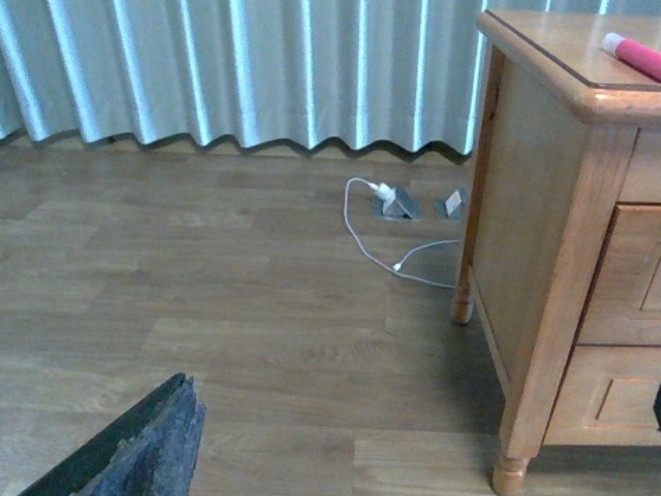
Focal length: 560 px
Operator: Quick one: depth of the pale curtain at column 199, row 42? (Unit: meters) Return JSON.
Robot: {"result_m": 1.582}
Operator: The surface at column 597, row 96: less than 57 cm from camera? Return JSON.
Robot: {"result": true}
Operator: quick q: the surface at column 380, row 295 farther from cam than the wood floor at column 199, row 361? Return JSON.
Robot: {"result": true}
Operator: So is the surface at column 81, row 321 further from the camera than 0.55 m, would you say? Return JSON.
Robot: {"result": true}
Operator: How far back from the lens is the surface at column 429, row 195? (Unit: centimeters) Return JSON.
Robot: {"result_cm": 150.2}
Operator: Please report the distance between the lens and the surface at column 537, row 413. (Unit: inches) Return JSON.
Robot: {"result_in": 22.8}
